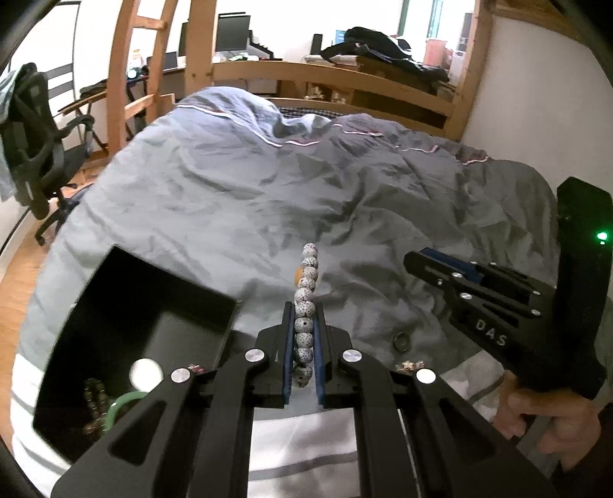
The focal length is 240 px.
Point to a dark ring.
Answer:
[401, 340]

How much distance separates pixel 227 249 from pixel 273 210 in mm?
80

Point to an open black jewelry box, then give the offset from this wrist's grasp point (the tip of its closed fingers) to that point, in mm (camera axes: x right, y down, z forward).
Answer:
[115, 330], offset (-167, 32, 21)

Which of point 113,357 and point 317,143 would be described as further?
point 317,143

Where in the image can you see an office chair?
(35, 146)

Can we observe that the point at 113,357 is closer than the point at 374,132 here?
Yes

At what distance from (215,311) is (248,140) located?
0.358 meters

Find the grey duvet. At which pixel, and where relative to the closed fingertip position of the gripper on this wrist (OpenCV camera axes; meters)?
(268, 199), offset (-0.045, -0.106, 0.165)

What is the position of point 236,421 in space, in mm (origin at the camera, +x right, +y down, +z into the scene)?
(-18, 44, 49)

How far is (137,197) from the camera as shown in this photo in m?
0.242

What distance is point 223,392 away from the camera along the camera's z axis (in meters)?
0.059

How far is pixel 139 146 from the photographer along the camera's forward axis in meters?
0.278

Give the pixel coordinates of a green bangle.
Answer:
[117,407]

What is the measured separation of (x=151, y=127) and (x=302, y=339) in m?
0.437

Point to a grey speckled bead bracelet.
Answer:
[305,307]

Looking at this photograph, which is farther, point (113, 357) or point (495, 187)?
point (495, 187)

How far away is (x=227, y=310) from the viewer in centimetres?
16.9

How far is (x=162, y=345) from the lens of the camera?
0.559 feet

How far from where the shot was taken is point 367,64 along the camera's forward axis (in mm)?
675

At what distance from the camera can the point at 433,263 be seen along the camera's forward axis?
5.97 inches

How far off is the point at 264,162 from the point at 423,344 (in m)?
0.371

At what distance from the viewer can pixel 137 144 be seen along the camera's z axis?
11.05 inches

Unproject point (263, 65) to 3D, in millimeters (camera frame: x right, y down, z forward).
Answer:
(-136, -629, 591)
